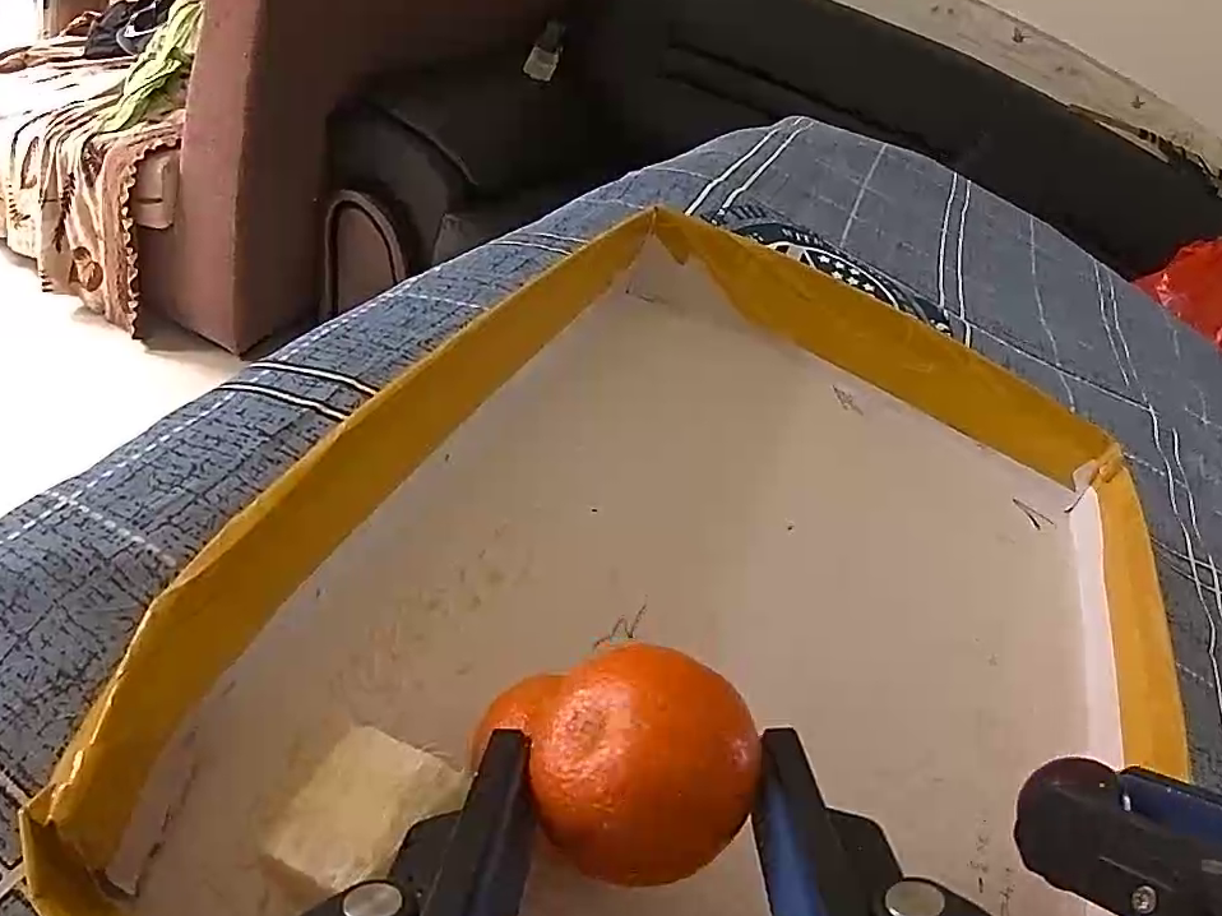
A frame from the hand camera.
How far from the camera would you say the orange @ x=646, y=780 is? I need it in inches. 4.0 inches
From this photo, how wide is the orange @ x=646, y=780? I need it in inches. 1.3 inches
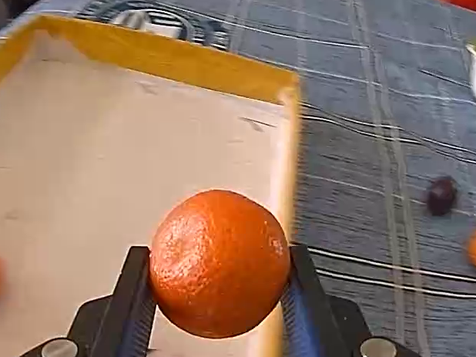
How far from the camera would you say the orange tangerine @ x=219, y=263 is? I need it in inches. 4.0 inches
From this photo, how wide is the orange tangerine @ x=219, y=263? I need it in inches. 1.3 inches
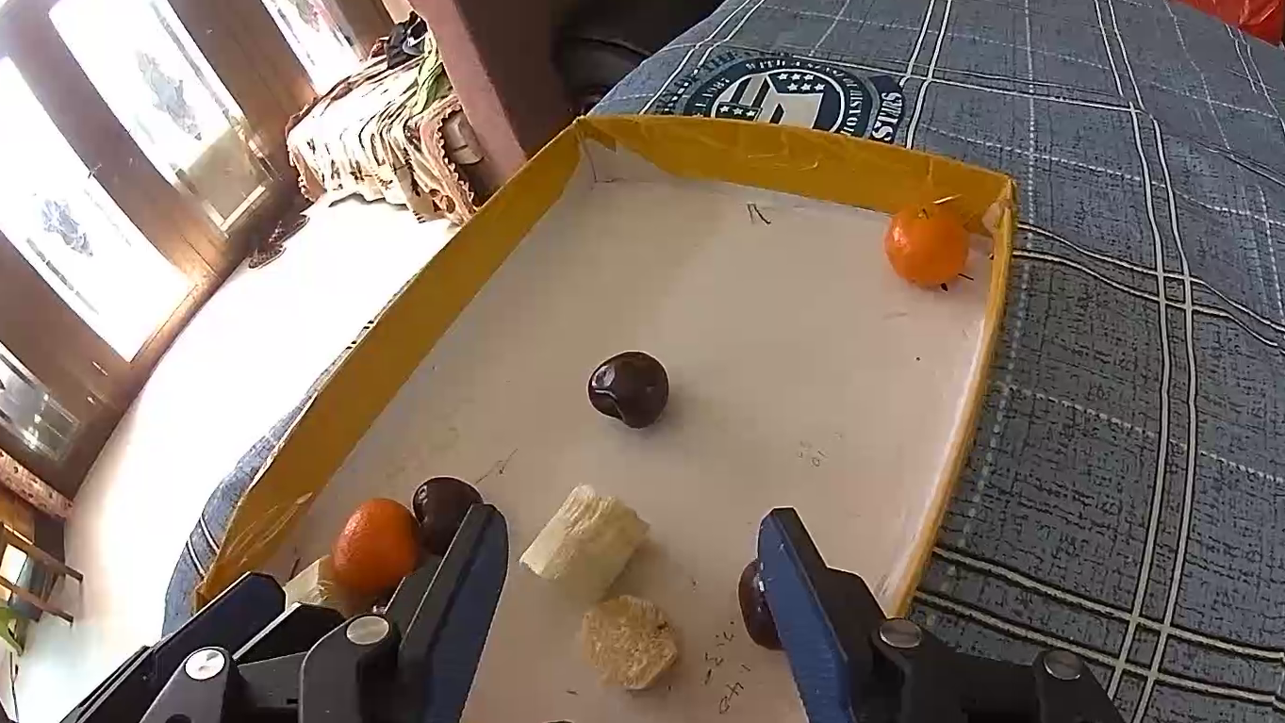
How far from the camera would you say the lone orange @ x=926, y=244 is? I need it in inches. 8.0 inches
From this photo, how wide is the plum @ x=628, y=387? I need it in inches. 1.2 inches
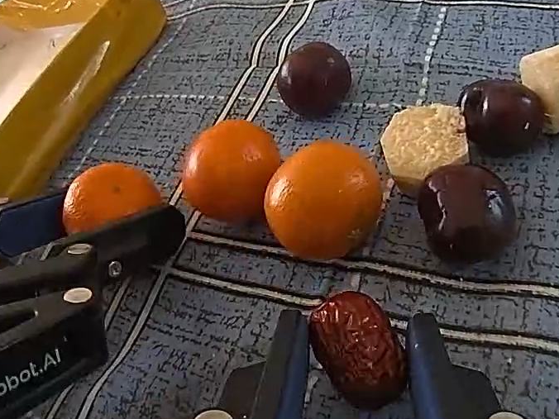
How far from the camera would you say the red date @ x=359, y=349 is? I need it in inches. 4.7 inches
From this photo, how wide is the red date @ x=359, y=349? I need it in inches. 0.8 inches
